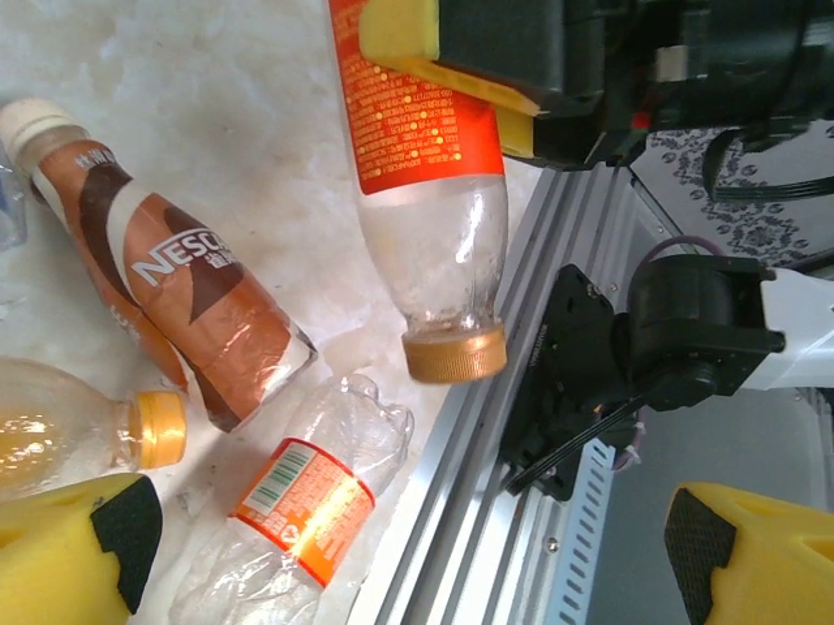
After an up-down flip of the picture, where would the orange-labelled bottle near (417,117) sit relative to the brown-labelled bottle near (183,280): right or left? right
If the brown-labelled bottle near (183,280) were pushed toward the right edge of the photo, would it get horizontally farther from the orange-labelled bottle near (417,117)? no
